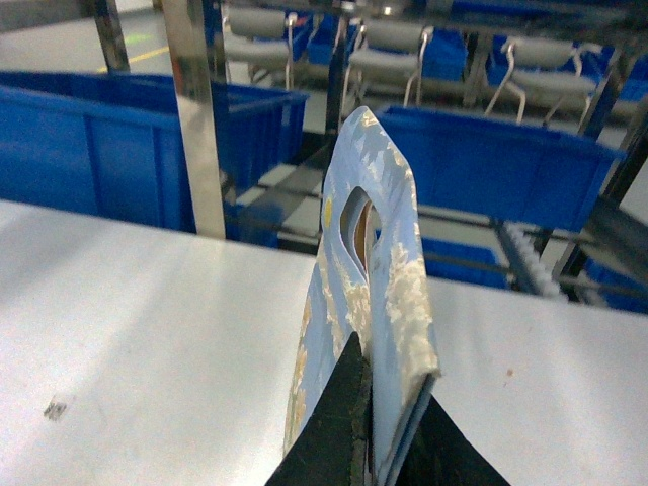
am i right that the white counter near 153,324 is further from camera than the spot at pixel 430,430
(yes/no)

yes

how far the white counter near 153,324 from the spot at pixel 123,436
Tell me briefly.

I get 11.2 cm.

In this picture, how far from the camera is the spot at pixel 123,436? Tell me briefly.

The spot at pixel 123,436 sits about 29.6 cm away.

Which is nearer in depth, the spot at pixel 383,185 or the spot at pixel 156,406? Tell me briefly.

Going with the spot at pixel 383,185.

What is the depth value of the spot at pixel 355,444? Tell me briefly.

Roughly 6.6 cm from the viewpoint.

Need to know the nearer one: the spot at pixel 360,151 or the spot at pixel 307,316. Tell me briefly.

The nearer one is the spot at pixel 360,151.

